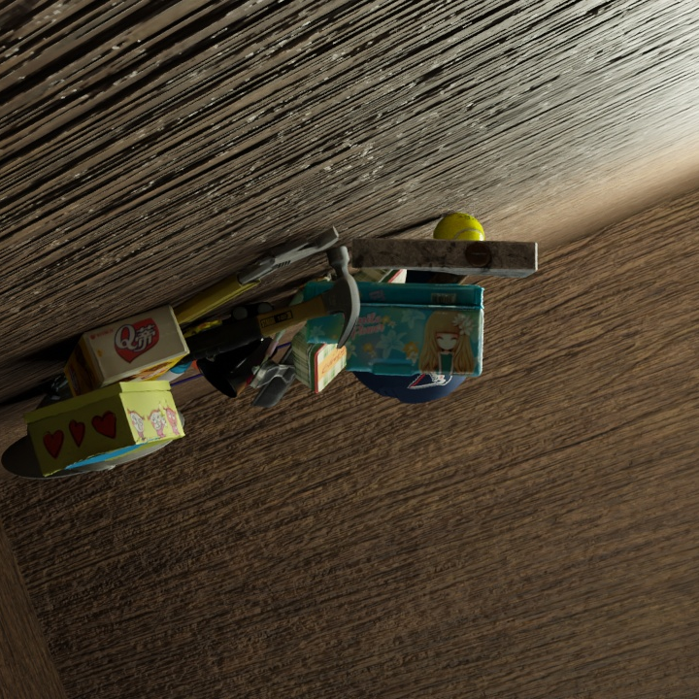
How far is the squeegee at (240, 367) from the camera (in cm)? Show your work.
Opposite edges: (197, 370), (291, 356)
True span across the line of sight ≈ 15.9 cm
Span in pixels = √((291 − 197)² + (370 − 356)²) = 95 px
Focal length ≈ 890 px
Distance = focal length × true span / span in pixels = 890 × 15.9 / 95 = 149.0 cm
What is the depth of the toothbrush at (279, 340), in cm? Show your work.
Opposite edges: (295, 292), (280, 378)
True span across the line of sight ≈ 12.7 cm
Span in pixels = √((295 − 280)² + (378 − 292)²) = 87 px
Distance = focal length × true span / span in pixels = 890 × 12.7 / 87 = 129.9 cm
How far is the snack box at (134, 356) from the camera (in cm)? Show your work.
Opposite edges: (64, 372), (182, 333)
True span across the line of sight ≈ 15.2 cm
Span in pixels = √((182 − 64)² + (372 − 333)²) = 124 px
Distance = focal length × true span / span in pixels = 890 × 15.2 / 124 = 109.1 cm
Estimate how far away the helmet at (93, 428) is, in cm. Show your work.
Opposite edges: (2, 460), (176, 405)
True span across the line of sight ≈ 26.5 cm
Span in pixels = √((176 − 2)² + (460 − 405)²) = 182 px
Distance = focal length × true span / span in pixels = 890 × 26.5 / 182 = 129.6 cm
